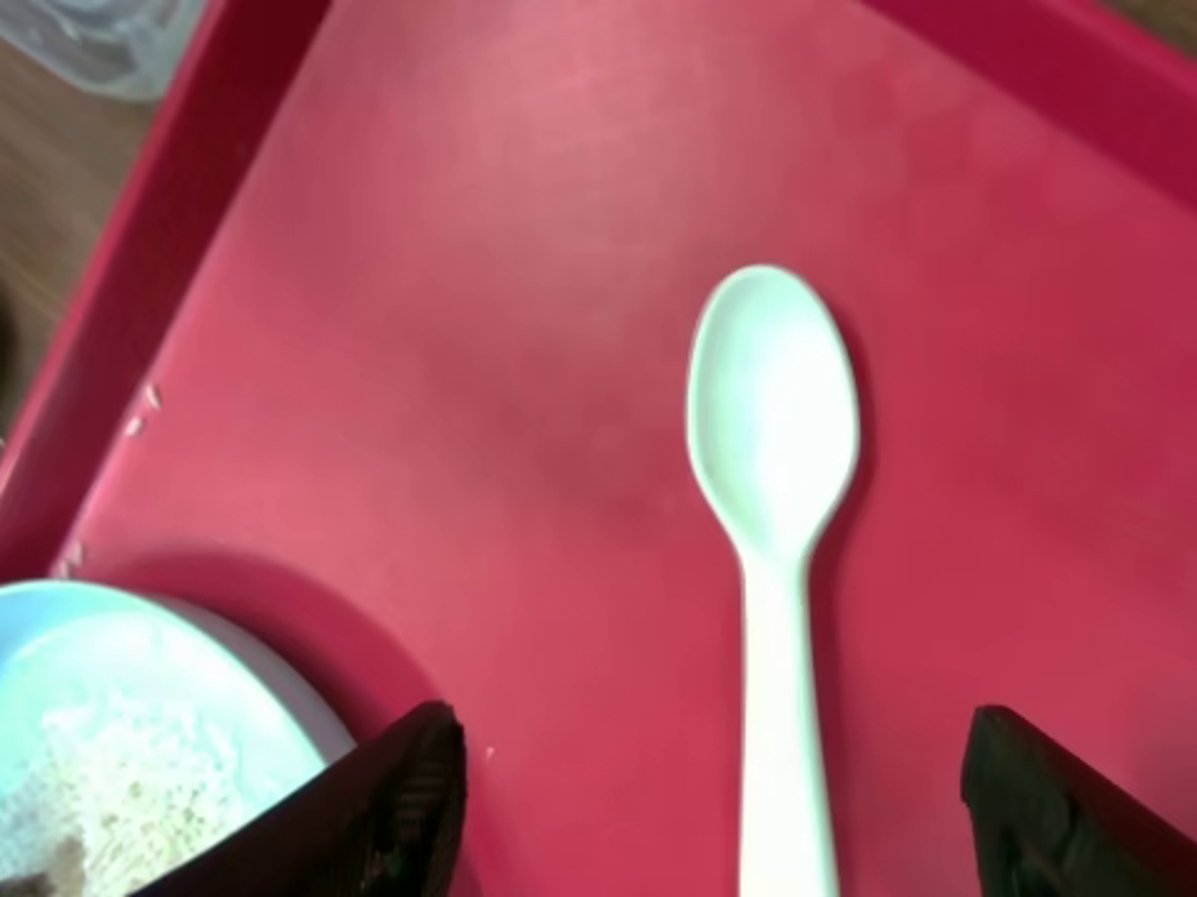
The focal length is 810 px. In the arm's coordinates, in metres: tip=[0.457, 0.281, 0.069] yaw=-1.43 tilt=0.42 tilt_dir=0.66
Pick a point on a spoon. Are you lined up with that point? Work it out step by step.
Spoon: at (774, 474)
Spot straight below the gripper: (790, 598)
Error right in the picture ~ -0.004 m
Error up in the picture ~ 0.025 m
Picture right, in the arm's axes = (cos(yaw), sin(yaw)) = (cos(-1.43), sin(-1.43)) = (0.140, -0.990)
Picture up, in the arm's axes = (-sin(yaw), cos(yaw)) = (0.990, 0.140)
Move = error right * picture right + error up * picture up = -0.004 * (0.140, -0.990) + 0.025 * (0.990, 0.140) = (0.024, 0.007) m
Goal = tip + move = (0.457, 0.281) + (0.024, 0.007) = (0.481, 0.288) m
Distance to move = sqrt(0.024**2 + 0.007**2) = 0.025 m
Lined up (within 0.02 m)? 0.025 >= 0.02, so no
